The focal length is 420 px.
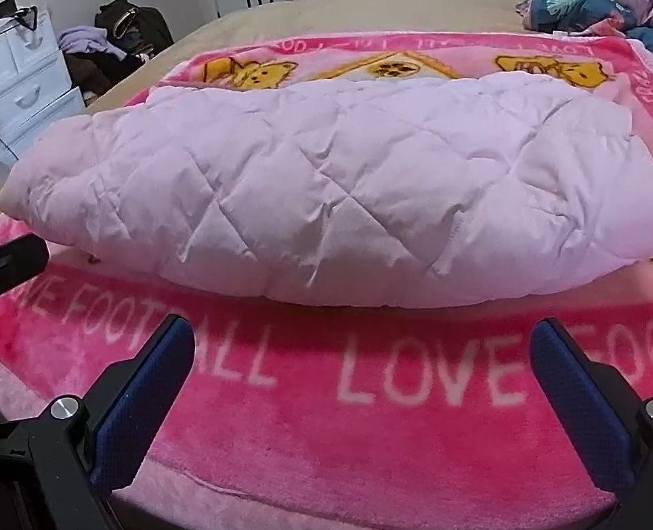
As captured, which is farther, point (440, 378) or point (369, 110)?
point (369, 110)

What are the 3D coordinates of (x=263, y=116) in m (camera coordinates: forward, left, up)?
(0.337, 0.055, 0.126)

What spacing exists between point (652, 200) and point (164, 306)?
36.6 centimetres

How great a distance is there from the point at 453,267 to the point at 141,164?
0.24 metres

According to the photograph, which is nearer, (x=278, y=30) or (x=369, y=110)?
(x=369, y=110)

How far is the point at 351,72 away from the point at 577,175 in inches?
22.46

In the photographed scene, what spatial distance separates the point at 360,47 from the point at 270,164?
640mm

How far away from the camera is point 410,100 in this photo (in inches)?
12.23

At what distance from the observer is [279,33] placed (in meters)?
1.09

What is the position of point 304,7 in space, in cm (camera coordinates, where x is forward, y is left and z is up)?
(142.1, 10.6, 101.3)

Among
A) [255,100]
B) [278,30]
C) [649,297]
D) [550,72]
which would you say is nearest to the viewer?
[649,297]

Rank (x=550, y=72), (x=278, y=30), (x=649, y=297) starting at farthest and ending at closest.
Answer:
(x=278, y=30) > (x=550, y=72) > (x=649, y=297)

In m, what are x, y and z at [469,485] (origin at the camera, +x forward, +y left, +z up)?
(0.198, -0.075, -0.126)

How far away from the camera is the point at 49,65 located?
4.438 feet

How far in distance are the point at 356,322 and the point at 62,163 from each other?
0.999ft

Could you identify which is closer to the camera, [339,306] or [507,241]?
[507,241]

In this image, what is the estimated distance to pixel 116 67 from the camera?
1.61 m

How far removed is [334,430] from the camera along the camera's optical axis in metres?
0.24

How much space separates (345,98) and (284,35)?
2.961ft

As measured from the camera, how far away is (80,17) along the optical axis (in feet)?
5.89

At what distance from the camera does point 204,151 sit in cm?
29.7

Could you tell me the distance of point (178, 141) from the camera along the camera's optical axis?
0.31 meters

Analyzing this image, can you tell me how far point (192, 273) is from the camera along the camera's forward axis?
294mm
